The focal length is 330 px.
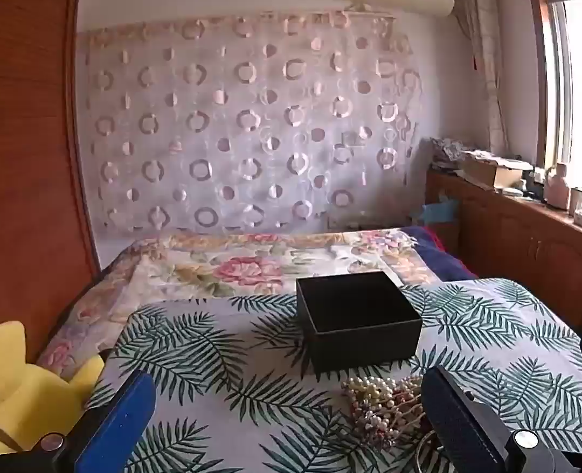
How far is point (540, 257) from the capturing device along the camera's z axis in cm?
126.4

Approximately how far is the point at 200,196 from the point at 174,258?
0.919 meters

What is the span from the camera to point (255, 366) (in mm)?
361

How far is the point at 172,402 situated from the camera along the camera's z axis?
0.995 ft

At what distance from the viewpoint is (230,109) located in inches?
78.68

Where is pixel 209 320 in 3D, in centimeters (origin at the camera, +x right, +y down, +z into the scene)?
(-11.6, 11.8, 45.2)

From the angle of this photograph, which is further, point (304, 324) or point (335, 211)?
point (335, 211)

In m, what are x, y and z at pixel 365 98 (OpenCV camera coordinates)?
(0.492, -0.937, 2.067)

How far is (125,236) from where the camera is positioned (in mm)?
2138

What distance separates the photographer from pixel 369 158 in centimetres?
220.4

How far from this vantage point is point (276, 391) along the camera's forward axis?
1.063 ft

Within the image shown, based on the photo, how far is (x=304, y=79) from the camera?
1995mm

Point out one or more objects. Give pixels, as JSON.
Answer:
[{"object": "yellow plush toy", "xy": [8, 413]}, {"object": "tall wooden wardrobe", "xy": [3, 125]}, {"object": "box", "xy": [357, 320]}]

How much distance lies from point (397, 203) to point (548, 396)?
2154mm

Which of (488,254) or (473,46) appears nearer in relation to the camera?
(488,254)

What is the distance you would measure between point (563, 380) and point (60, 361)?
3.292 ft

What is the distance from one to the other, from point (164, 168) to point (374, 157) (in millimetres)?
1413

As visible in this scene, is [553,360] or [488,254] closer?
[553,360]
